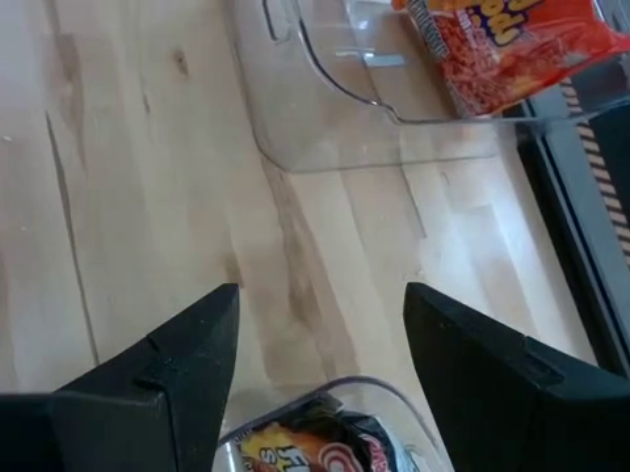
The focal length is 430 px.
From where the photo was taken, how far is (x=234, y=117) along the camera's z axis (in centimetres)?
28.2

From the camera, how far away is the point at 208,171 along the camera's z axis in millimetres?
264

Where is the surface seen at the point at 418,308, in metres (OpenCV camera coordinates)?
(0.023, 0.016, 0.099)

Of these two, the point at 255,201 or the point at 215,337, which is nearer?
the point at 215,337

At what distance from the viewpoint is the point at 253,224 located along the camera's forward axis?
26.8cm

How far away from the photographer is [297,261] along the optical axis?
0.273 metres

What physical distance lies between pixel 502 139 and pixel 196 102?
0.241 m

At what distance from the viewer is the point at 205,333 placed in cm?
7.7

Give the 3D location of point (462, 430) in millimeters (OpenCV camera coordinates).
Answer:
(27, 36, 81)

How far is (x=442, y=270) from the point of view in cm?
31.9

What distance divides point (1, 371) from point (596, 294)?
0.412 m

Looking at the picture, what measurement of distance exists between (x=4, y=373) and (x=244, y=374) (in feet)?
0.389

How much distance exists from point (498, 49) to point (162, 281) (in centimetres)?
28.5

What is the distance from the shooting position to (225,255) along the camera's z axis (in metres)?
0.255

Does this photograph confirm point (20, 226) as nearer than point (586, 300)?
Yes

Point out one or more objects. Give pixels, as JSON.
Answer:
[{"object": "yellow-and-dark packet", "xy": [301, 451]}]

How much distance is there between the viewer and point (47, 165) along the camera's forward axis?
0.742 feet

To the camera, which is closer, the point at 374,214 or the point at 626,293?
the point at 374,214
